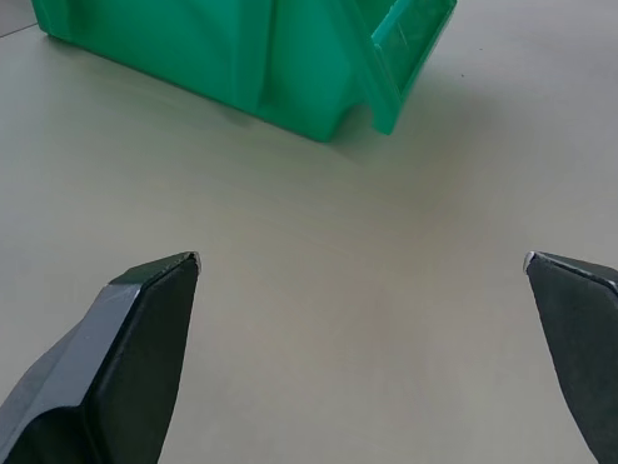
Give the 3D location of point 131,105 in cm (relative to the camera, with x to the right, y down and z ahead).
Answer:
(-7.2, -5.2, 20.4)

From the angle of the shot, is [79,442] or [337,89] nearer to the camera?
[79,442]

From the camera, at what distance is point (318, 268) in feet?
0.536

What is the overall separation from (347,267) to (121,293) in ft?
0.325

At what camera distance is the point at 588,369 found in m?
0.080

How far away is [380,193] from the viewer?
0.632 ft

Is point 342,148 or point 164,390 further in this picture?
point 342,148

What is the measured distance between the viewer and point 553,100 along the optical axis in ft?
0.845

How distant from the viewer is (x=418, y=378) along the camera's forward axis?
14.1 centimetres

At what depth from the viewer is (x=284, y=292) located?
0.506 feet

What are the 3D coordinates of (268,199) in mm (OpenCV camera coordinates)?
(-15, -12, 181)

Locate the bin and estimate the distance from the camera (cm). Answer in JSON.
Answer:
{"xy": [238, 29], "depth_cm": 17.8}

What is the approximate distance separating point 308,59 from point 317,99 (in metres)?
0.016

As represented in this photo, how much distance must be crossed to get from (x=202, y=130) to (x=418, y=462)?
144 millimetres

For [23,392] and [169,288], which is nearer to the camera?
[23,392]

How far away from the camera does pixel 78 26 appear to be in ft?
0.702

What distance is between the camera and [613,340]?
74 millimetres

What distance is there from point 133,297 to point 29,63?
186mm
